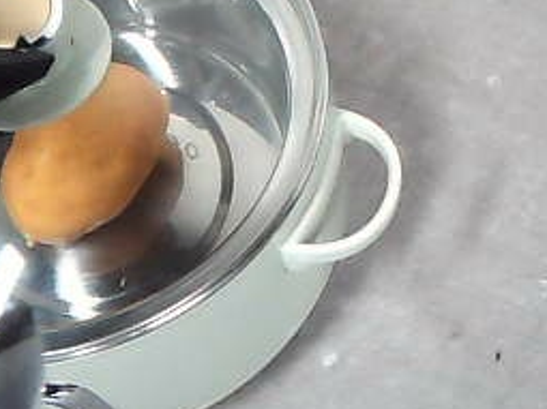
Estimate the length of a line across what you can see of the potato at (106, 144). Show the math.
Real size ≈ 8.9 cm
Edges: (10, 213), (167, 102)
Size in the image = √((167 − 10)² + (213 − 102)²) = 192 px
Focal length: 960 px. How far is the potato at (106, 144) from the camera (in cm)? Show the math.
Depth = focal length × real size ÷ size in the image = 960 × 8.9 ÷ 192 = 44.5 cm
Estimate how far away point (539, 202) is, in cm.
53.3
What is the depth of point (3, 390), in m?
0.114
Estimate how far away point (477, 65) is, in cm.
57.8
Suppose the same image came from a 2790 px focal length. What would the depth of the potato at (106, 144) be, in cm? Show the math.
Depth = focal length × real size ÷ size in the image = 2790 × 8.9 ÷ 192 = 129.3 cm
